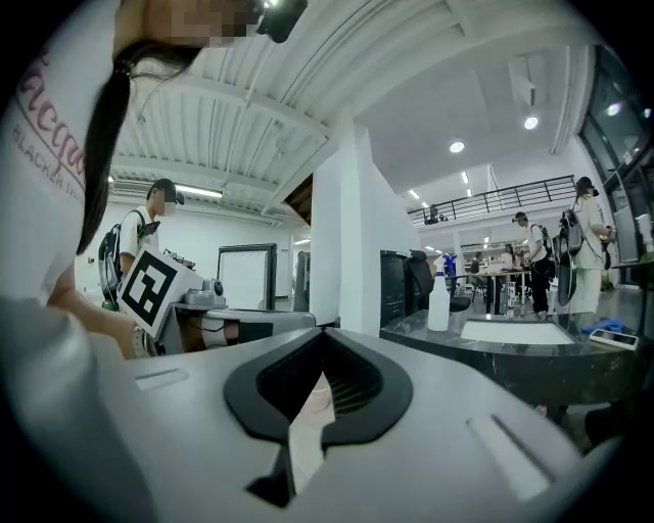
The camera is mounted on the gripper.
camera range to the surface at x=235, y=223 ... 3.515 m
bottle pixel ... x=438, y=298
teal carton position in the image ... not in frame
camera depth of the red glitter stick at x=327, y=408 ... not found
